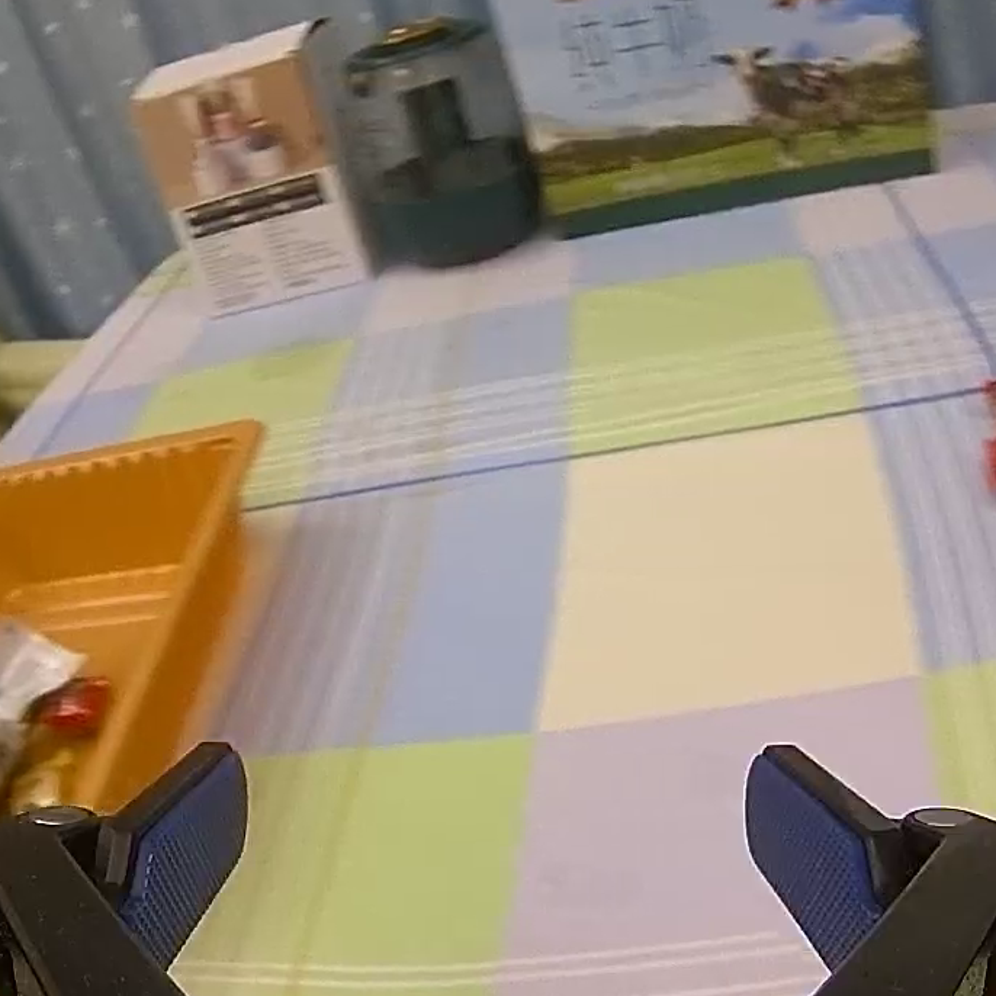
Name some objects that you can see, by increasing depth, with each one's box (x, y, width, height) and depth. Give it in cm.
1. red snack packet: [30, 677, 80, 59], 46.1 cm
2. white brown box: [131, 20, 239, 294], 73.4 cm

